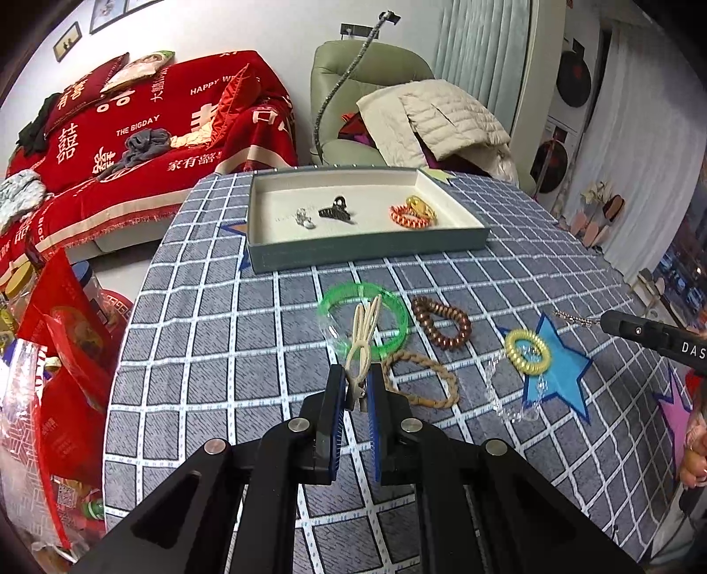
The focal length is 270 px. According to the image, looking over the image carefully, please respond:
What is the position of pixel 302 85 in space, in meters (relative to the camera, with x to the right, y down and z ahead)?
(-0.334, -1.324, 1.252)

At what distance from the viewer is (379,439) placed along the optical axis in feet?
0.247

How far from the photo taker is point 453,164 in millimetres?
752

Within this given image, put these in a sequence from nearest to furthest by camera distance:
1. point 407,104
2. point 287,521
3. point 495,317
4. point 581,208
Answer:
1. point 287,521
2. point 495,317
3. point 407,104
4. point 581,208

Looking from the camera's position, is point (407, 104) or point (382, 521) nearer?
point (382, 521)

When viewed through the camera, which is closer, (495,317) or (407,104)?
(495,317)

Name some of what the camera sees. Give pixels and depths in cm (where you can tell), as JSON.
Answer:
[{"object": "beige jacket", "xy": [442, 119], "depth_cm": 65.8}, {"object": "grey-green tray", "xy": [367, 254], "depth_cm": 28.7}, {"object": "green bangle", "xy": [391, 305]}, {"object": "beige hair clip", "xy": [363, 336], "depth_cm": 14.4}, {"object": "red-covered sofa", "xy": [163, 110], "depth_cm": 94.1}, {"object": "orange coil", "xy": [411, 214], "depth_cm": 37.1}]

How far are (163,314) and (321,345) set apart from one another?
15.8cm

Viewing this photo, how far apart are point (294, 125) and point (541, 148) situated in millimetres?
1679

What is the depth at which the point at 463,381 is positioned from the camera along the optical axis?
19.9cm

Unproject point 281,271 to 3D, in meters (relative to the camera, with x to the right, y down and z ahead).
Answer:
(-0.077, -0.031, 0.269)

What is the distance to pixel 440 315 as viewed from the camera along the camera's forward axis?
9.65 inches

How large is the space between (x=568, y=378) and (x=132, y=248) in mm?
1739

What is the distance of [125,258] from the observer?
104.3cm

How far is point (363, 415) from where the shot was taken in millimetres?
175

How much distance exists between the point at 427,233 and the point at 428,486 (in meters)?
0.271

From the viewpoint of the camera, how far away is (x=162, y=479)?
4.61 inches

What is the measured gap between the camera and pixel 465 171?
0.781m
